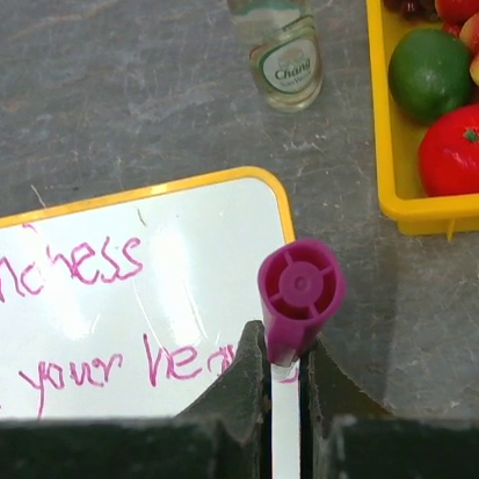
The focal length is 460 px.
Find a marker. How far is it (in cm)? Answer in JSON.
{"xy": [299, 277], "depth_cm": 6.9}
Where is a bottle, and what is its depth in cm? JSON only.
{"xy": [276, 29], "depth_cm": 35.4}
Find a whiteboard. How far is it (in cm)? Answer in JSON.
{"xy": [106, 306], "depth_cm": 26.8}
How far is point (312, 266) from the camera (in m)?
0.068
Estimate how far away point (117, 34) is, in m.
0.548
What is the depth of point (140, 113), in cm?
48.5
